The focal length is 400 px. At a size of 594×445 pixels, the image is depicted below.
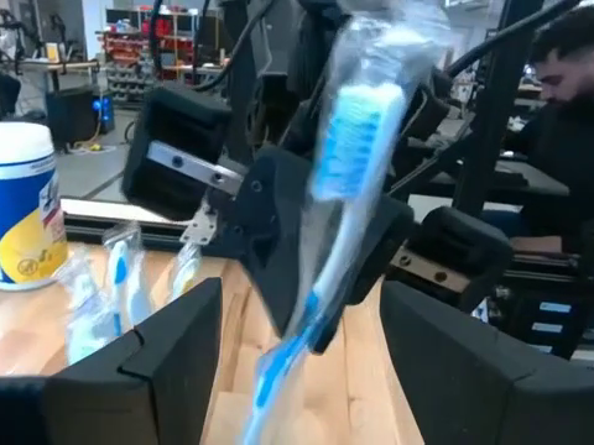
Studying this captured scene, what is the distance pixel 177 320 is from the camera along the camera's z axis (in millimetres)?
77

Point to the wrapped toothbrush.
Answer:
(343, 136)

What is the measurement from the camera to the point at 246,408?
0.391 m

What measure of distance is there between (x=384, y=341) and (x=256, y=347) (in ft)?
0.520

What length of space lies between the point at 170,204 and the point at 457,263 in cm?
15.4

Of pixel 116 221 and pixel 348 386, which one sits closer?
pixel 348 386

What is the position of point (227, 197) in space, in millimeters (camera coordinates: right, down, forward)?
(-37, -13, 208)

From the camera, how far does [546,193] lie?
2.996 ft

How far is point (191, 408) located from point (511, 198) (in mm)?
981

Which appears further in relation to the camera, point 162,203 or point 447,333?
point 162,203

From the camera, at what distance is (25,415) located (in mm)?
34

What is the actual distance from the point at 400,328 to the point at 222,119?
0.470 feet

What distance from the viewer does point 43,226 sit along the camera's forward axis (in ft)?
1.675

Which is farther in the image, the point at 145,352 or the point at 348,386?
the point at 348,386

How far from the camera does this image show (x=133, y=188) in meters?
0.200

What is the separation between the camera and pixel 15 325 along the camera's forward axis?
460 millimetres

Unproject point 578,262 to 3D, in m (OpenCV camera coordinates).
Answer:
(0.443, 0.064, 0.664)

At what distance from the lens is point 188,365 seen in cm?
7.4
